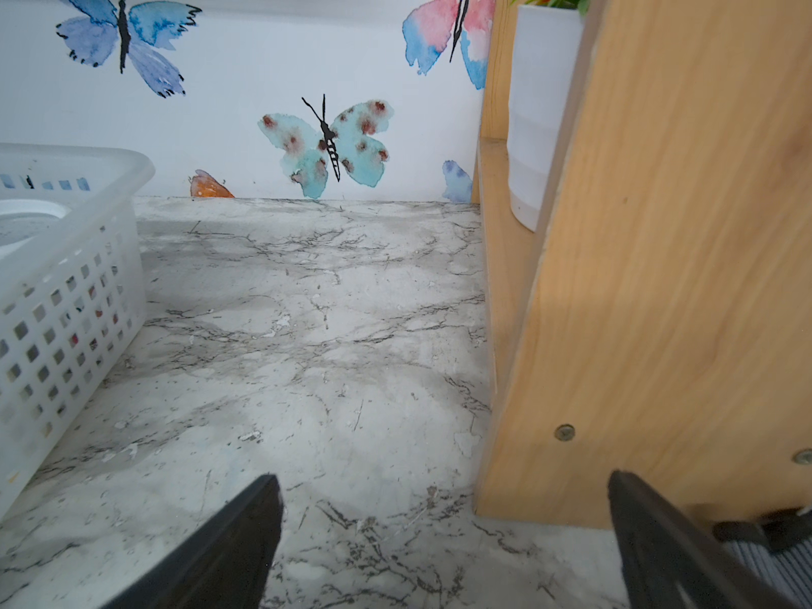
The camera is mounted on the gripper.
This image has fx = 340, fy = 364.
Measure how far the white basket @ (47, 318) is from the gripper's fingertips. Tell me briefly.
Answer: approx 0.193 metres
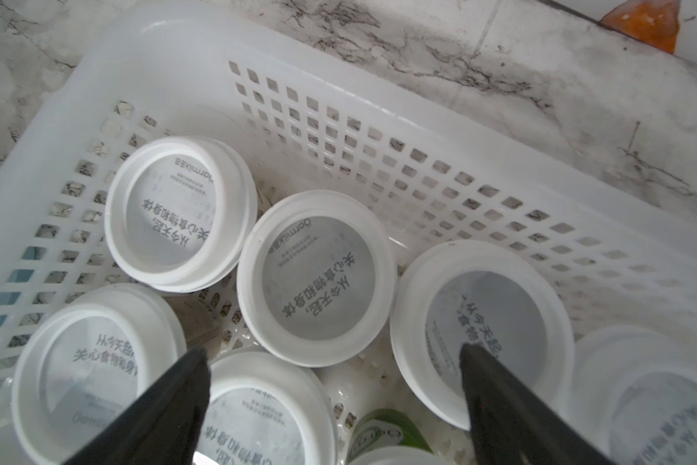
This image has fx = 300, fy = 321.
Measure how far the lid @ (315, 271) is from the gripper's fingertips. Tell me briefly.
Answer: approx 0.039 metres
